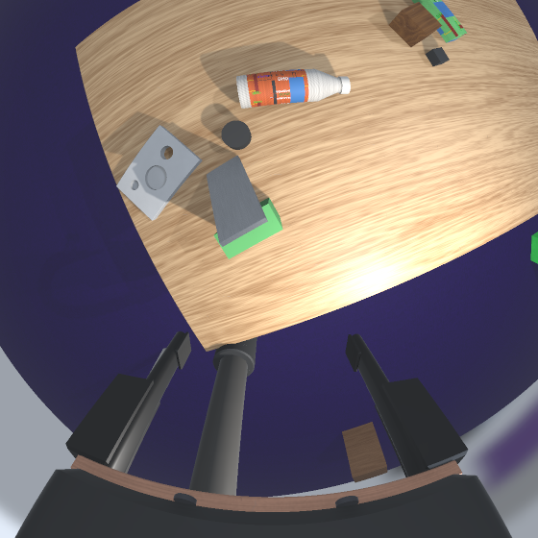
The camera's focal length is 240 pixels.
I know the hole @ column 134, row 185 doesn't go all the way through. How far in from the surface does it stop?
0.8 cm.
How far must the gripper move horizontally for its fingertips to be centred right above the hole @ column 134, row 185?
24.8 cm.
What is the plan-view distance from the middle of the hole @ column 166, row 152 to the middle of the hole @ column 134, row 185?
8.1 cm.
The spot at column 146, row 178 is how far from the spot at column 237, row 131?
17.5 cm.
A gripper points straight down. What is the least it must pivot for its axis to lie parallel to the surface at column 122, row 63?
90°.
